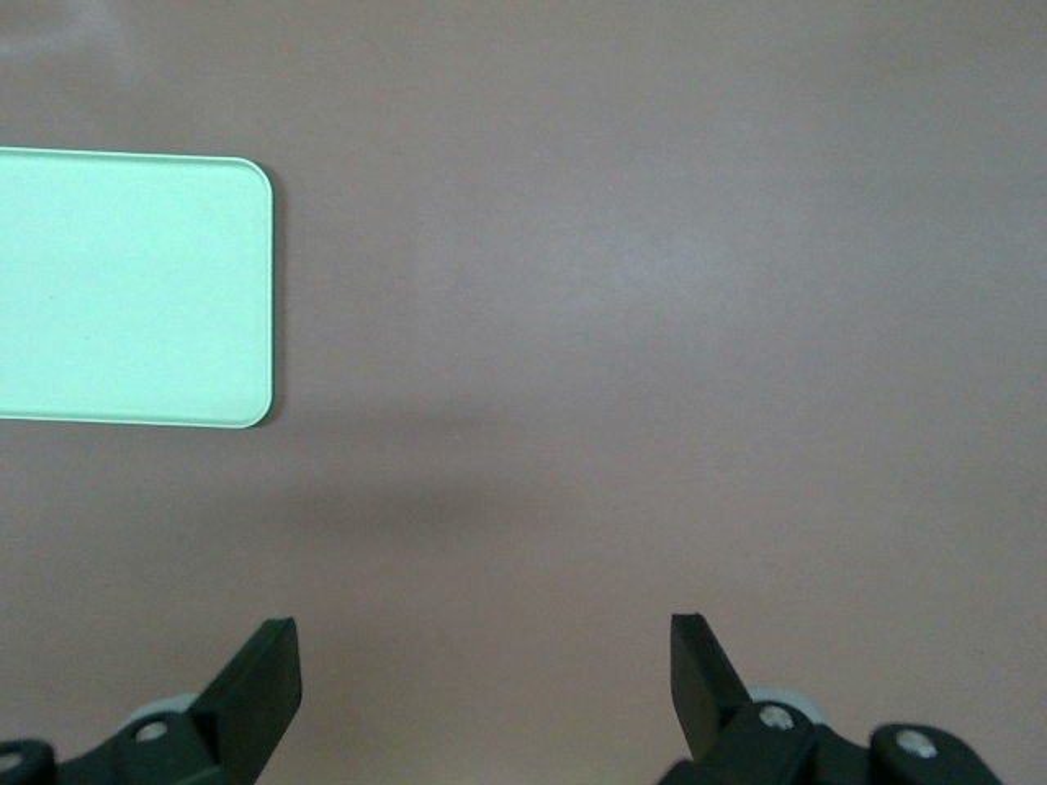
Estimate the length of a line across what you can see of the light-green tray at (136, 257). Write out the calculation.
Real size ≈ 26.8 cm
Edges: (136, 154), (136, 422)
Size in the image = 422 − 154 = 268 px
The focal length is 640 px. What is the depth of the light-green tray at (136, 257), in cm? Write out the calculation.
Distance = focal length × real size / size in the image = 640 × 26.8 / 268 = 64.0 cm
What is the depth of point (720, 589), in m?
0.666
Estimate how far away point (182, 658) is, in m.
0.679
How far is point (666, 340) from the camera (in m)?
0.637
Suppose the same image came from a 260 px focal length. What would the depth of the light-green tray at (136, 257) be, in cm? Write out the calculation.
Distance = focal length × real size / size in the image = 260 × 26.8 / 268 = 26.0 cm
